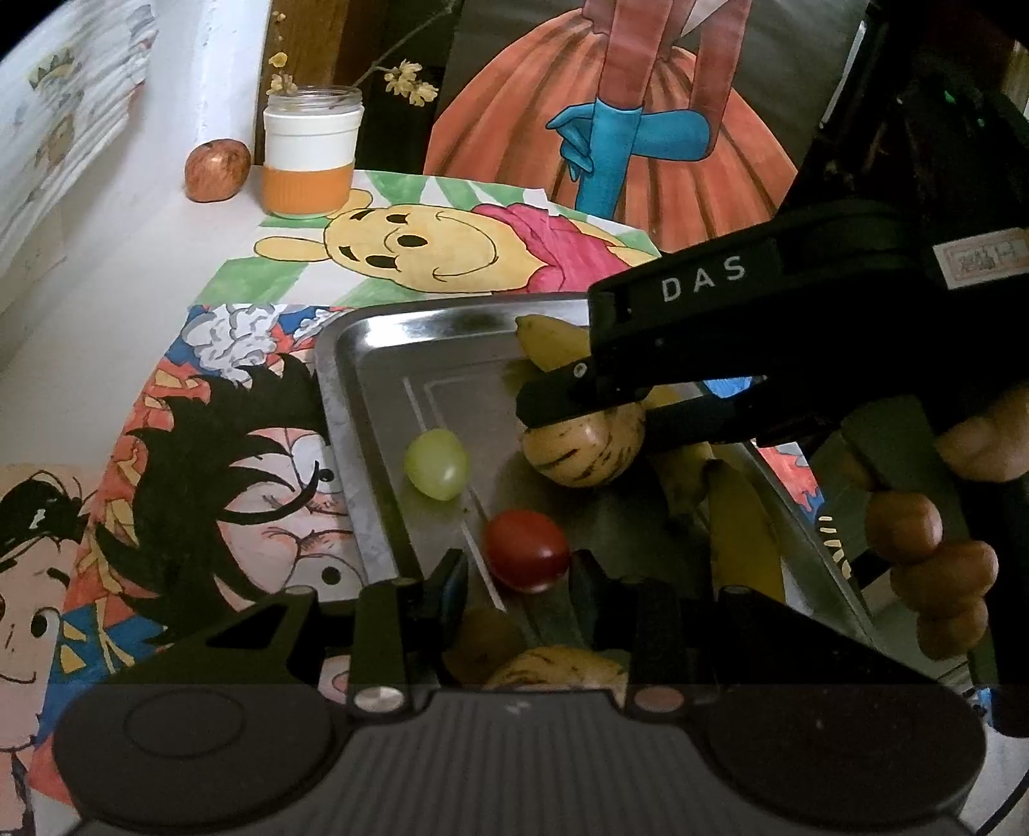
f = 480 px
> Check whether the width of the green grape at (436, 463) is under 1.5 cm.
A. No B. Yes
A
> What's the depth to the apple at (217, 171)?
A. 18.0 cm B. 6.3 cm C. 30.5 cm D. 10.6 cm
C
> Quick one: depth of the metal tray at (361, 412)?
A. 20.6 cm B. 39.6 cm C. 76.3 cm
A
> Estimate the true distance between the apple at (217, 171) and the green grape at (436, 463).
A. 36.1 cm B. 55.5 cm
A
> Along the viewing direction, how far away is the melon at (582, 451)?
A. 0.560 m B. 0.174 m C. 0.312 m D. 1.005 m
B
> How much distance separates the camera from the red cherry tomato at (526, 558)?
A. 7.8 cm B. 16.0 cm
B
